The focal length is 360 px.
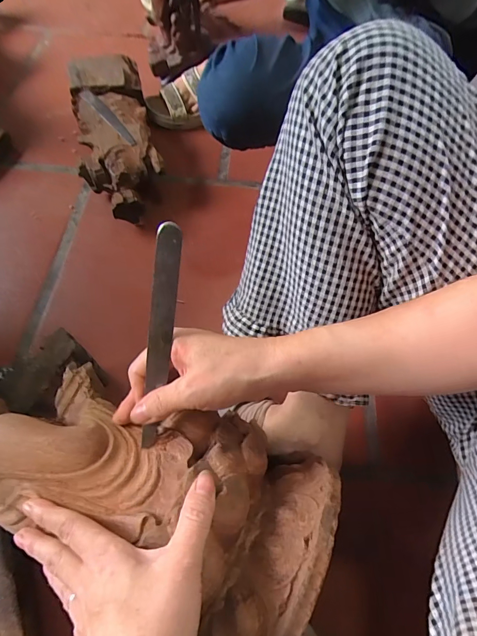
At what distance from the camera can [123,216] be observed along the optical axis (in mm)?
631

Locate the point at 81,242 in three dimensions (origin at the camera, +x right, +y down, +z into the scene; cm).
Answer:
(-27.2, -13.0, 63.1)

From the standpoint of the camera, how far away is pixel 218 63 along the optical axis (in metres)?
0.437

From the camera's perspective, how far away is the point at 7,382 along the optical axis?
39.6cm

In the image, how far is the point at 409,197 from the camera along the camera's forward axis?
0.272 meters

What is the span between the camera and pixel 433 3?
55.0 cm

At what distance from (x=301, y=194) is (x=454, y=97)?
12.8 centimetres

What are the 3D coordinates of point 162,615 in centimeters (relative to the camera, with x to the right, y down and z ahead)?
(-4.0, 15.7, 19.2)

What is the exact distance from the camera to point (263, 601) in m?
0.243

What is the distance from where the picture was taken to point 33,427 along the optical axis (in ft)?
0.929

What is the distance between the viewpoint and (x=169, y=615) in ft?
0.634

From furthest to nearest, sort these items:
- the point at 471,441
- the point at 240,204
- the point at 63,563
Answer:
the point at 240,204, the point at 471,441, the point at 63,563

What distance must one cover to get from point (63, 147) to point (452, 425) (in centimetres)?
82.8

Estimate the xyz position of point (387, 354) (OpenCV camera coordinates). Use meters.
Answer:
(0.110, 0.027, 0.267)

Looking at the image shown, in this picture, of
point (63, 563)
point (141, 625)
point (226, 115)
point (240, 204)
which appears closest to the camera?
point (141, 625)

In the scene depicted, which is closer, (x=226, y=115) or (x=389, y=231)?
(x=389, y=231)

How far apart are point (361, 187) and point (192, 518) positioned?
0.864 ft

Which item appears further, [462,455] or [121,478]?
[462,455]

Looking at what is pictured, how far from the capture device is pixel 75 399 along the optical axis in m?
0.337

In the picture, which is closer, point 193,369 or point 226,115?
point 193,369

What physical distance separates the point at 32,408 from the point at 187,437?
201mm

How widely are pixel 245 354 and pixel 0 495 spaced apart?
221mm

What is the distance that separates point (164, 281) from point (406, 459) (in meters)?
0.410
